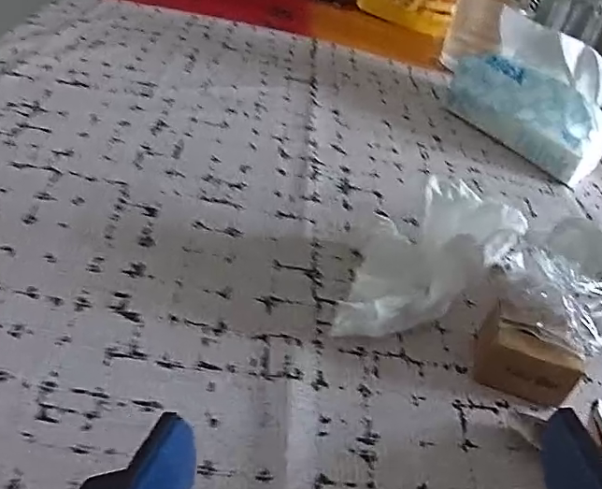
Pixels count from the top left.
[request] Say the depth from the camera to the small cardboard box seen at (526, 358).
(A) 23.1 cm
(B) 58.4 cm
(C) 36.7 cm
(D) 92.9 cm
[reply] A
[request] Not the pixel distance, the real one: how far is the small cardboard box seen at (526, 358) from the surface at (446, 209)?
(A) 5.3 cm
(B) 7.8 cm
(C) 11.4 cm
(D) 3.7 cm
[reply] B
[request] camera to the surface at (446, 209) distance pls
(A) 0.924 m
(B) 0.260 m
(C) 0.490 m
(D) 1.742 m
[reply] B
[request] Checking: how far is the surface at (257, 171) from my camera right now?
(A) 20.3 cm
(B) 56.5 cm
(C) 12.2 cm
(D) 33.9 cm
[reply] D
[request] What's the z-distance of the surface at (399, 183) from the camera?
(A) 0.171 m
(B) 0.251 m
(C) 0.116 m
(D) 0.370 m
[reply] D
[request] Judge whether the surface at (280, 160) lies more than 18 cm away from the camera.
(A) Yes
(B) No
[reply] A
